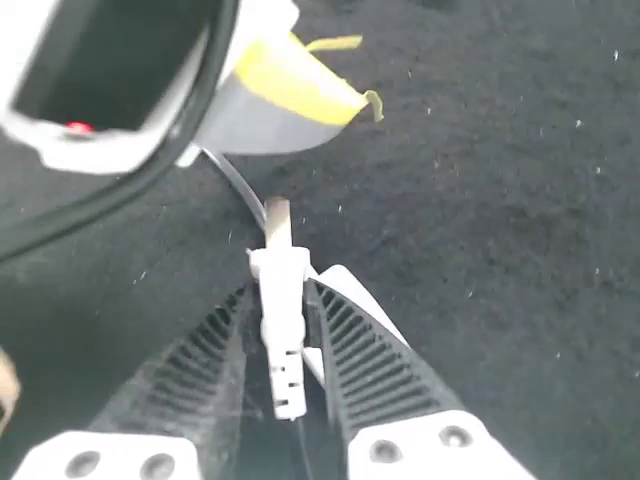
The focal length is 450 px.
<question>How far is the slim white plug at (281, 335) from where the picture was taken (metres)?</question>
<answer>I'd say 0.116 metres.</answer>
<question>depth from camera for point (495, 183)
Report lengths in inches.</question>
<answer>Its depth is about 7.5 inches.</answer>
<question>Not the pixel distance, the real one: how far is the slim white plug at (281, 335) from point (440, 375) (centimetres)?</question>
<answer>My estimate is 8.0 centimetres.</answer>
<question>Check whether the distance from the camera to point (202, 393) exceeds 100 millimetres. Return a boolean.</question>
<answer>False</answer>
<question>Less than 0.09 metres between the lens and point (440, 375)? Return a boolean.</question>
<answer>False</answer>
